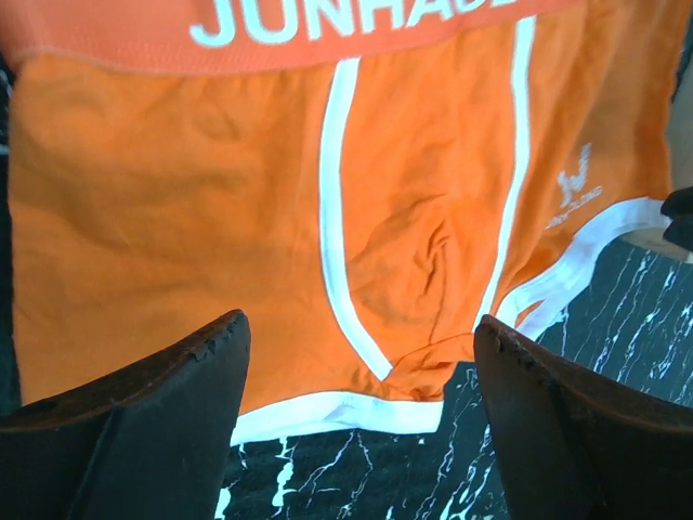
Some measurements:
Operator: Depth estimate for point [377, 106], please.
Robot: 7.1 in
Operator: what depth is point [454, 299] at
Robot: 9.5 in
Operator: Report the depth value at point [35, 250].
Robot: 5.6 in
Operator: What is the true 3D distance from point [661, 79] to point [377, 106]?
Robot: 8.4 in
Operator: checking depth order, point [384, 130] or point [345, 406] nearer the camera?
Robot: point [384, 130]
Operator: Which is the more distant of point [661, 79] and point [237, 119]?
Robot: point [661, 79]
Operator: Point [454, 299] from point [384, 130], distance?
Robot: 3.9 in
